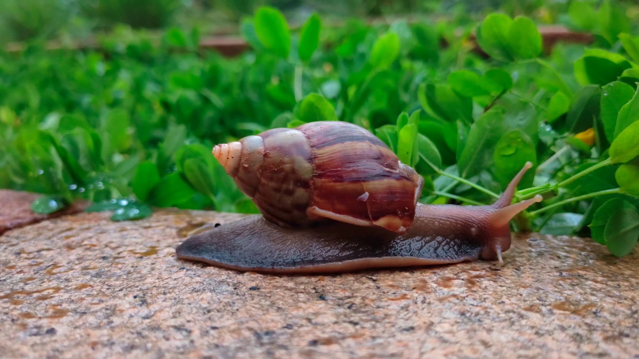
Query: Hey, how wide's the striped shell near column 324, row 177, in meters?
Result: 0.032 m.
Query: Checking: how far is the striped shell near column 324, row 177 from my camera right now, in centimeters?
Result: 21.2 cm.
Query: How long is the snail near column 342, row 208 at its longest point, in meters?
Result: 0.111 m.
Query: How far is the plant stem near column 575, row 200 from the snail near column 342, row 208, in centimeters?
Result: 7.5 cm.
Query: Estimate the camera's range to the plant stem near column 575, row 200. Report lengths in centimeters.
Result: 21.8 cm.
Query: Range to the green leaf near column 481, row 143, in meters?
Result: 0.236 m.
